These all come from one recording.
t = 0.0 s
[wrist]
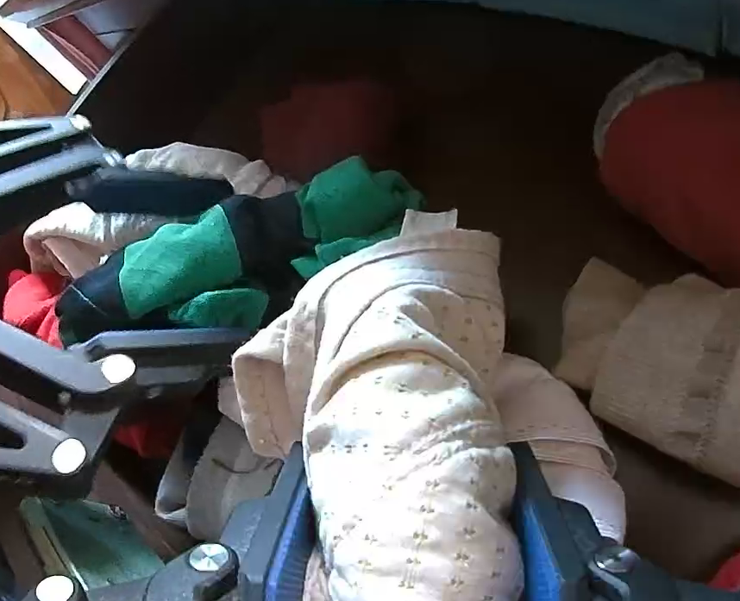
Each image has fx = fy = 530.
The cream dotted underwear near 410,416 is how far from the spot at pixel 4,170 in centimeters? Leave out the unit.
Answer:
13.8
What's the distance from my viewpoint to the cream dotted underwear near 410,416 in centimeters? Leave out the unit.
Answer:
8.9
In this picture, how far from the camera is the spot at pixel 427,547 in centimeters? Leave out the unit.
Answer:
7.5
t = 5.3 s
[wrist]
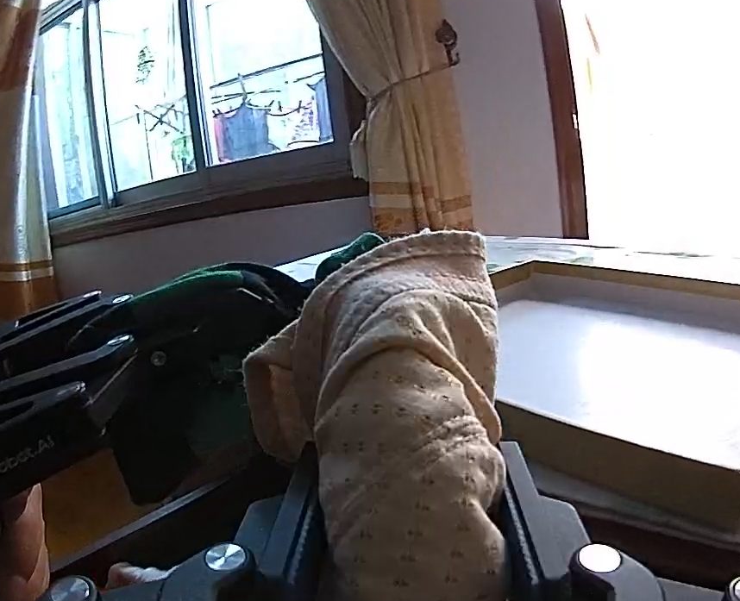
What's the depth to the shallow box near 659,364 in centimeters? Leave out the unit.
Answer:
29.7
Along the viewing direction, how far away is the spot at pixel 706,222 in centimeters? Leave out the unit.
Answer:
210.2
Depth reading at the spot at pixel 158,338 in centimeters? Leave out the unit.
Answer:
17.1
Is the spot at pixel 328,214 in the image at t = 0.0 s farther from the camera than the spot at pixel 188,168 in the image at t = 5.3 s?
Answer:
no
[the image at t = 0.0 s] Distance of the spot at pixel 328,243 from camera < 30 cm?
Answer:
yes
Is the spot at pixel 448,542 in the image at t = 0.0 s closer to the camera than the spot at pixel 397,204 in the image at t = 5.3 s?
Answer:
yes
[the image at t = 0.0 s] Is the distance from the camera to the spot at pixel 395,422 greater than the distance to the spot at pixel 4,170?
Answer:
no
